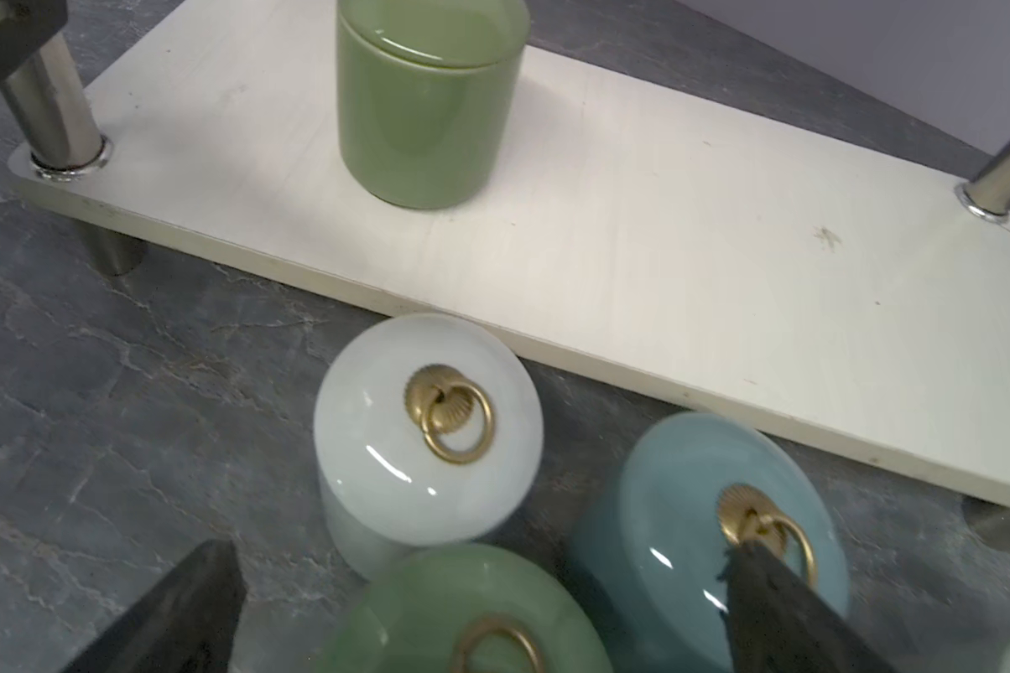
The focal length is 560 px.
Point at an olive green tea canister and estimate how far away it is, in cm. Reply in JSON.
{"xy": [434, 22], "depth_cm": 20.0}
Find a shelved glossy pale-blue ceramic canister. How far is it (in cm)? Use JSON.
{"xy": [647, 556], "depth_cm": 17.2}
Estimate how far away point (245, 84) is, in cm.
28.6
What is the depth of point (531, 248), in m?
0.257
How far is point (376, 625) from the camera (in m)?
0.138
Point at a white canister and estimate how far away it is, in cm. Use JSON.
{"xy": [429, 416], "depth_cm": 17.1}
